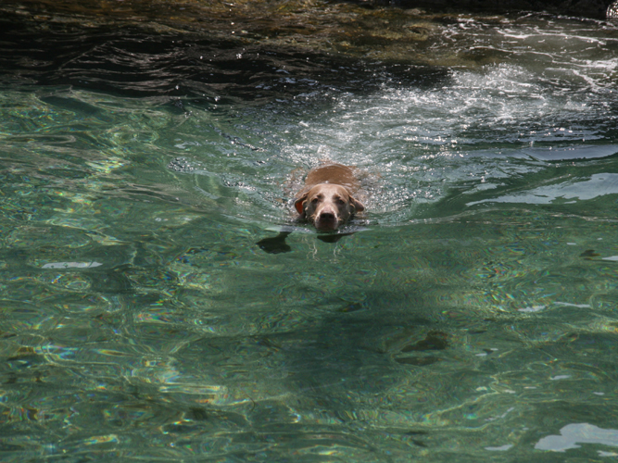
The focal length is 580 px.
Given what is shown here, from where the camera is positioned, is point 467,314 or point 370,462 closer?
point 370,462

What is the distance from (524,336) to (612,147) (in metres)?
4.83

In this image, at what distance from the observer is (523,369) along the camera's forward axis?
3335mm

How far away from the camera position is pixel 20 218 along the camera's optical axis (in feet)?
16.8

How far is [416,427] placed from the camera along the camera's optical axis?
9.59 ft

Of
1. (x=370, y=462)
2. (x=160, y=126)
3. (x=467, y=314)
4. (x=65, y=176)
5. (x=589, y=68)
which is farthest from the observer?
(x=589, y=68)

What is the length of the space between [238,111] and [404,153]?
2732 mm

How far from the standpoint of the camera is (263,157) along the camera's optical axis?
776 centimetres

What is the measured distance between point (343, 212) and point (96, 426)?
11.8 ft

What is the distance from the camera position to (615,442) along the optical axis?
2776 millimetres

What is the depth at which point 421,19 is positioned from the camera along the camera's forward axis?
1394 cm

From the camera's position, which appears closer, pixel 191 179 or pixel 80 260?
pixel 80 260

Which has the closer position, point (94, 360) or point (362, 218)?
point (94, 360)

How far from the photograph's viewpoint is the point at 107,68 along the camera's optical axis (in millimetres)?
10347

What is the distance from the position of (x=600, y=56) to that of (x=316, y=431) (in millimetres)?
11071

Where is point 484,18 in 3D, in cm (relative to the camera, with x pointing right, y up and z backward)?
(428, 520, -1410)

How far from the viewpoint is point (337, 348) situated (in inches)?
139

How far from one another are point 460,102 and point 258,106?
328 centimetres

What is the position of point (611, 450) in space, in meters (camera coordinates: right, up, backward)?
(1.43, -1.04, -2.73)

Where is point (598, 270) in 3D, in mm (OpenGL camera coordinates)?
(2229, -304, -4447)

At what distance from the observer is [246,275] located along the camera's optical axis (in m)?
4.49

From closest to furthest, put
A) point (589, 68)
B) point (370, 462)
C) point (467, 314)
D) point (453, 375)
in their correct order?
point (370, 462) < point (453, 375) < point (467, 314) < point (589, 68)

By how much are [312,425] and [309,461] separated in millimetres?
244
